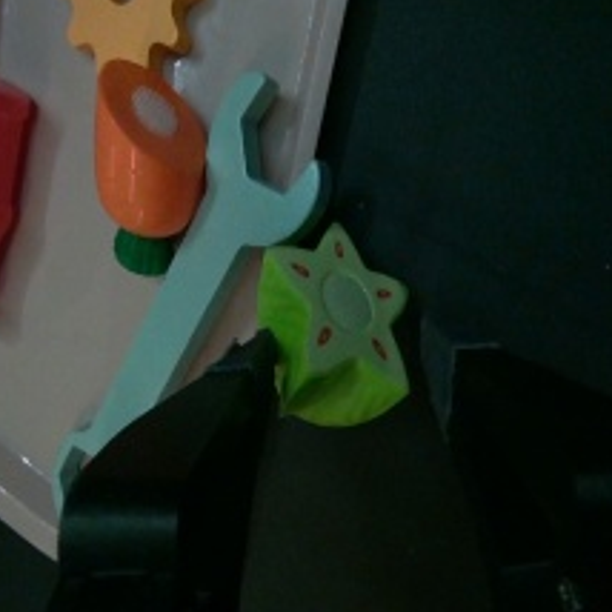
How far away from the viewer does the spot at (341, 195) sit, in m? 0.176 meters.
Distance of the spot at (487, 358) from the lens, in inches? 4.3 inches.
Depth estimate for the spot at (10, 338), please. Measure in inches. 9.9 inches.
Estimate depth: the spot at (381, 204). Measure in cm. 17.3 centimeters.
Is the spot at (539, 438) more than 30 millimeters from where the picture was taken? Yes.
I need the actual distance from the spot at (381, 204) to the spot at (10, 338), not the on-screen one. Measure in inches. 8.3 inches.
